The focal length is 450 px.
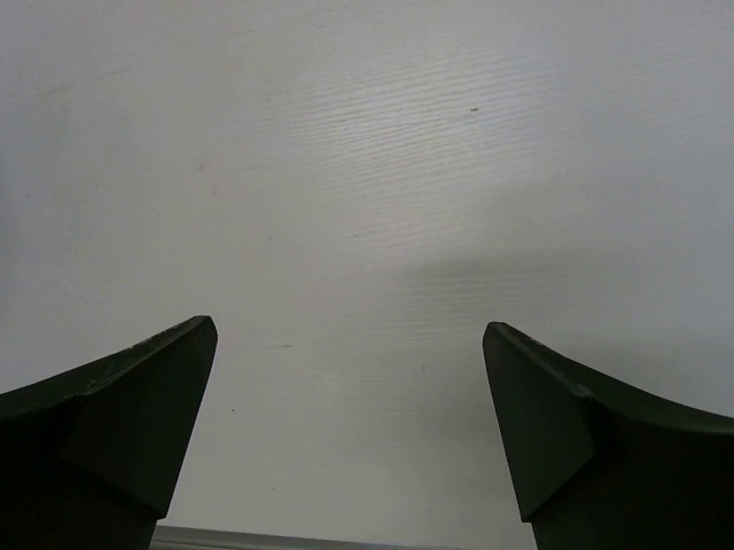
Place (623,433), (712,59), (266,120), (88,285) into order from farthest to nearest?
(88,285)
(266,120)
(712,59)
(623,433)

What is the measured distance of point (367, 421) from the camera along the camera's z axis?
328mm

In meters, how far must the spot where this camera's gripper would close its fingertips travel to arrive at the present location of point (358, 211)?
0.173

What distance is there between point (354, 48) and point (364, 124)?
0.050m

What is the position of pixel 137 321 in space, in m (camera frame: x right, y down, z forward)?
(-0.194, 0.033, 0.376)

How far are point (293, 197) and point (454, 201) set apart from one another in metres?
0.115

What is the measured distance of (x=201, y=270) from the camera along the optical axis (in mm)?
352

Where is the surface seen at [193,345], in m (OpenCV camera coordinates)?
(-0.051, 0.019, 0.132)

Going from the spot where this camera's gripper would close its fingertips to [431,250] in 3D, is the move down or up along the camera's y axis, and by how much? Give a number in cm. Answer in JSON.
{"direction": "up", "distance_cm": 3.7}

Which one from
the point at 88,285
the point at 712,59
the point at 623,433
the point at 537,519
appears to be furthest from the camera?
the point at 88,285

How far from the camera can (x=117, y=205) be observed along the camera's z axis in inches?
14.47

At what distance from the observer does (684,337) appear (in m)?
0.264

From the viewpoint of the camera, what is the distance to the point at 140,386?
10.1 centimetres

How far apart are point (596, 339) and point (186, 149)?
12.61 inches

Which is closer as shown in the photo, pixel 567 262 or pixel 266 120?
pixel 567 262

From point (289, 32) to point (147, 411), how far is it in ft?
0.946

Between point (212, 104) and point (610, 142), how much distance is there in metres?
0.272

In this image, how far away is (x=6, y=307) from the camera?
1.375ft

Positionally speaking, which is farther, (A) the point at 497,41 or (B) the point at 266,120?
(B) the point at 266,120

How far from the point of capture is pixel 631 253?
26.6cm

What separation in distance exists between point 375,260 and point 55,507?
0.816 ft

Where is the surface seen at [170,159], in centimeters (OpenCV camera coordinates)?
(-15.4, -9.5, 34.8)

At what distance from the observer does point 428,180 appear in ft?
0.965

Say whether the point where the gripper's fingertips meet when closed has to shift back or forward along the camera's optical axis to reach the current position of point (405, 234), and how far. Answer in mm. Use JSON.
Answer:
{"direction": "forward", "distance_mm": 153}

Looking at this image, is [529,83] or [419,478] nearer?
[529,83]

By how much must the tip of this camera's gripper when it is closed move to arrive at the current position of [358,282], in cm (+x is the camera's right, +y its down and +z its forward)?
(0.0, -1.6, 16.7)

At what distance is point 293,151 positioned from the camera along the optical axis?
31.9 centimetres
